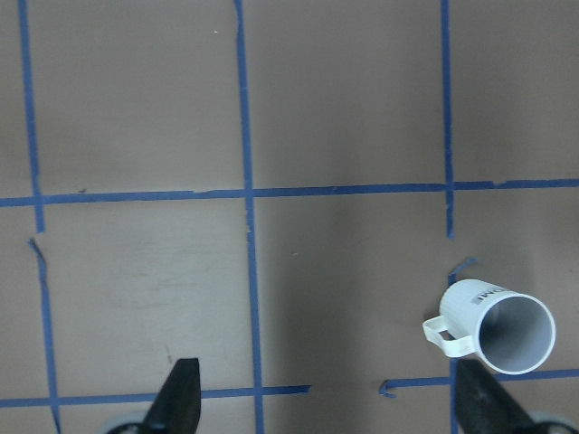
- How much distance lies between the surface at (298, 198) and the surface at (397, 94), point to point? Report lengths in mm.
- 171 millimeters
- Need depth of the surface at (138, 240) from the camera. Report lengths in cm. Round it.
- 49 centimeters
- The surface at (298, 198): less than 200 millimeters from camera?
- no
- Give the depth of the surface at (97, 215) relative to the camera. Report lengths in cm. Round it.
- 49 centimeters
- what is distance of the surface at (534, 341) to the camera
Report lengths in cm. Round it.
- 46 centimeters
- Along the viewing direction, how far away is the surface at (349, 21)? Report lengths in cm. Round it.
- 49 centimeters
